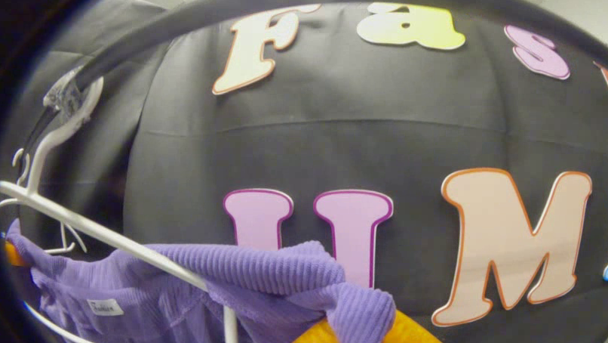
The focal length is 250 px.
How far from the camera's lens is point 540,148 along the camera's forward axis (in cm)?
27.5

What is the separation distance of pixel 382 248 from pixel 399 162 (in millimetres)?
155

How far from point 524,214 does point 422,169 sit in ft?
0.643

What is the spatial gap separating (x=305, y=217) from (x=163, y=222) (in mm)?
339

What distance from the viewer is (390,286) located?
0.321 metres

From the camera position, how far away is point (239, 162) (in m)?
0.460

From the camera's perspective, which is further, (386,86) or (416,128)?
(386,86)

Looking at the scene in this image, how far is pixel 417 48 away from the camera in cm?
41.0

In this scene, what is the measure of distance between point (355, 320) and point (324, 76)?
1.521 ft

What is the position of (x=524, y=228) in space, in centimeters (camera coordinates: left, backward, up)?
(-34.1, -25.0, -9.2)

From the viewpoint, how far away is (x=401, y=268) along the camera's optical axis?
320mm

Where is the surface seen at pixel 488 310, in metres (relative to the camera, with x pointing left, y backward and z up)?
(-0.296, -0.248, -0.262)

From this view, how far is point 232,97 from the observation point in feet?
1.673

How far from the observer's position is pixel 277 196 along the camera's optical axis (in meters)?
0.415

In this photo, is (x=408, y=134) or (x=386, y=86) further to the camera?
(x=386, y=86)

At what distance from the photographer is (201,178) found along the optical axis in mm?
478

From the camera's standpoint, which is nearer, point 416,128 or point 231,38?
point 416,128
